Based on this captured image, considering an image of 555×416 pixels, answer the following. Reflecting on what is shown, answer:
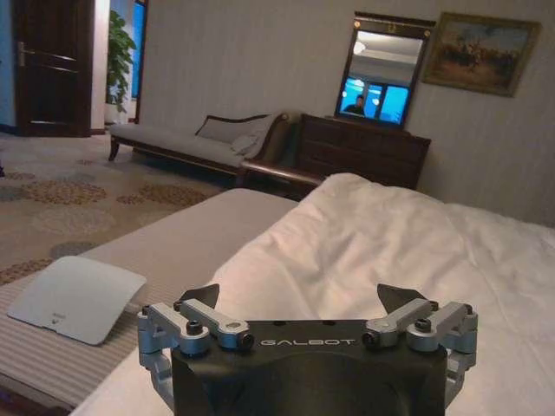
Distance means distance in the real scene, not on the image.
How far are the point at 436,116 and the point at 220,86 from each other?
228.6cm

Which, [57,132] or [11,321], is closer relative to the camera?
[11,321]

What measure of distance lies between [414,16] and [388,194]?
2581 millimetres

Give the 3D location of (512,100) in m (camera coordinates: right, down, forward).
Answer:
(2.126, -1.028, 3.102)

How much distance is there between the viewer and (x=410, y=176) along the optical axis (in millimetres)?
3013

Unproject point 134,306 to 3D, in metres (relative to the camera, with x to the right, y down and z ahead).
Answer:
(-0.290, 0.187, 0.680)

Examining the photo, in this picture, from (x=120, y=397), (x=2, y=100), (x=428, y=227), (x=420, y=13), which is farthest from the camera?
(x=2, y=100)

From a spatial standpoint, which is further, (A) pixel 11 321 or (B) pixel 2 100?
(B) pixel 2 100

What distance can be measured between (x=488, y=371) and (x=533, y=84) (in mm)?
3548

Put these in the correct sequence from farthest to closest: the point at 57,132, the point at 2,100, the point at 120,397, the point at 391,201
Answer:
the point at 57,132
the point at 2,100
the point at 391,201
the point at 120,397

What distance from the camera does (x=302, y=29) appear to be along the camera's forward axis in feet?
11.31

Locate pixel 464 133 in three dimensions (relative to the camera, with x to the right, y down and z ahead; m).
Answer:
(1.769, -0.765, 3.267)

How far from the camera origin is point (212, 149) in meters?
3.21

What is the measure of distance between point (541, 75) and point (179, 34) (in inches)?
142.29

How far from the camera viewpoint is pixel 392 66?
327.9 centimetres

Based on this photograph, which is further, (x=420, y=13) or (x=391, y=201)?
(x=420, y=13)

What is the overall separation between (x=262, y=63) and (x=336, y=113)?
0.96m

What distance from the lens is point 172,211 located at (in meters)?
2.53

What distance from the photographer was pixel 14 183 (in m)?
2.43

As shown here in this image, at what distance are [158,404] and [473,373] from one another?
14.80 inches

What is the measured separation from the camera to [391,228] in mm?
949

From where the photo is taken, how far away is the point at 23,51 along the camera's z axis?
355.9 centimetres

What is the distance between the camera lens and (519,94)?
307.7cm
